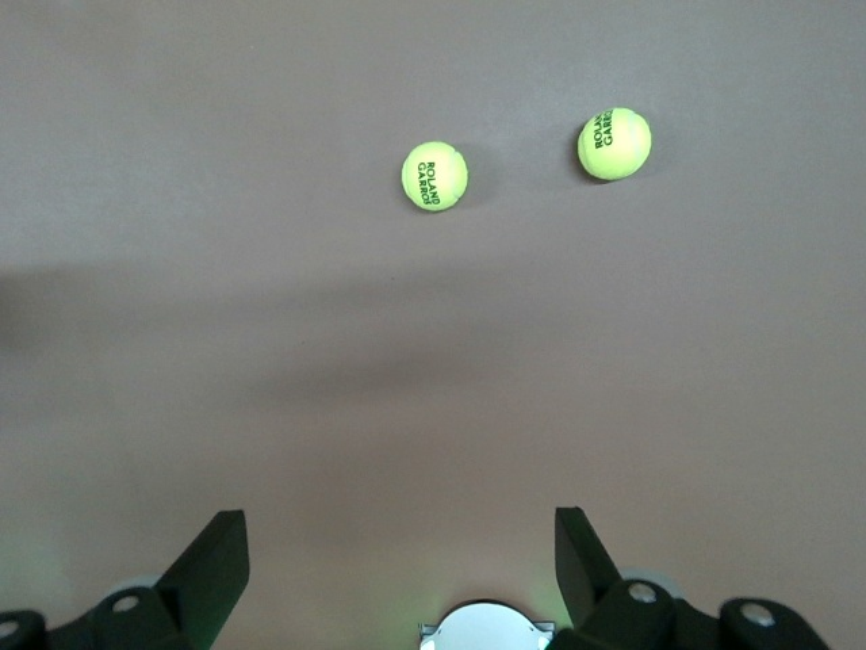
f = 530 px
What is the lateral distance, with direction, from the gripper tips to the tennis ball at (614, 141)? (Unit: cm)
My estimate is 18.2 cm to the right.
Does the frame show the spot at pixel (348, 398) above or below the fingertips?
The spot at pixel (348, 398) appears above the fingertips in the frame.
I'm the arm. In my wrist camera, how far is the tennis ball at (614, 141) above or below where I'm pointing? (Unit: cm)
A correction of 19.5 cm up.
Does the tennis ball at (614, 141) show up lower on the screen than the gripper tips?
No.
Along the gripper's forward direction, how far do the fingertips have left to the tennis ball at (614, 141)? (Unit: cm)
Looks like 34.9 cm.
